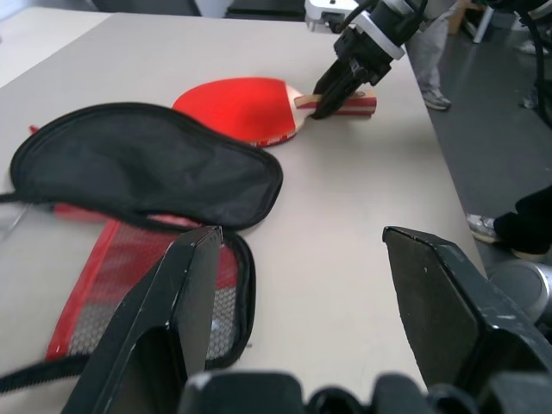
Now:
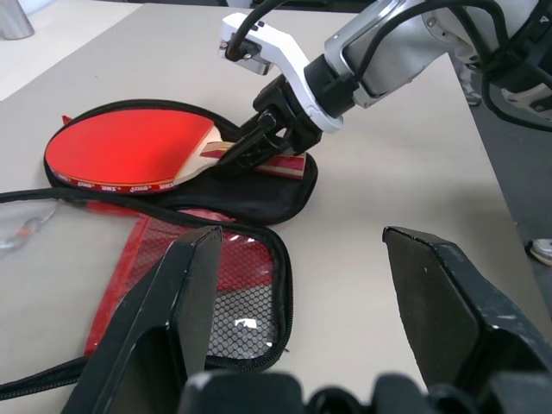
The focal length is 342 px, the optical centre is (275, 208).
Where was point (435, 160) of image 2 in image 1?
[398, 166]
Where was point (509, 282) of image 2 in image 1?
hidden
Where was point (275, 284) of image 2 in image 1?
[239, 286]
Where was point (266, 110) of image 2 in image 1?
moved
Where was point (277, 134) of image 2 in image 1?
moved
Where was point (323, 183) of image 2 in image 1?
[289, 187]
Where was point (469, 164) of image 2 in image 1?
[429, 170]
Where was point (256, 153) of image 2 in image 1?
moved
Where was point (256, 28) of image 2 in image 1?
moved
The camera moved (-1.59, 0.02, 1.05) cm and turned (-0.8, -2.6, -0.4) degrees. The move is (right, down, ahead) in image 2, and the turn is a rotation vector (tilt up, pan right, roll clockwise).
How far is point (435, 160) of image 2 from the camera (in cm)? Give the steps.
Match in image 1: (398, 166)
Lens distortion: small
With the camera's turn undone = (398, 166) rotated by (0.8, 2.6, 0.4) degrees = (416, 161)
Disparity in x = 416 - 435 = -19 px
Pixels from centre = 416 - 275 = 141 px
Depth = (focal length * move right - pixels from centre * move ahead) / disparity = (342 * (-1.59) - 141 * 1.05) / (-19) = (-543.78 - 148.05) / (-19) = -691.83 / (-19) = 36.4 cm
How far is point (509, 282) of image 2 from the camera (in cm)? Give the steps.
Match in image 1: hidden, so can't triangulate
Depth by eye ≈ 25.6 cm
